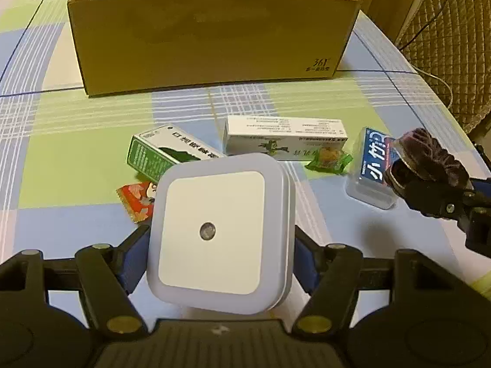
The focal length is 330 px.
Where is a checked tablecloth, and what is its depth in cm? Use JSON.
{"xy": [10, 159], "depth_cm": 30.0}
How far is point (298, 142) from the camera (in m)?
0.318
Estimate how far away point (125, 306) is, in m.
0.067
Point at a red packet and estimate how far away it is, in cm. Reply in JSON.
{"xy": [137, 200], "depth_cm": 26.9}
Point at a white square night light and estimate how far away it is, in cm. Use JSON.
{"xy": [220, 232], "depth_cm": 12.2}
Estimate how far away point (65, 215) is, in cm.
27.1
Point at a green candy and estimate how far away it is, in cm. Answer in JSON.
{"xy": [329, 159], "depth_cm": 31.6}
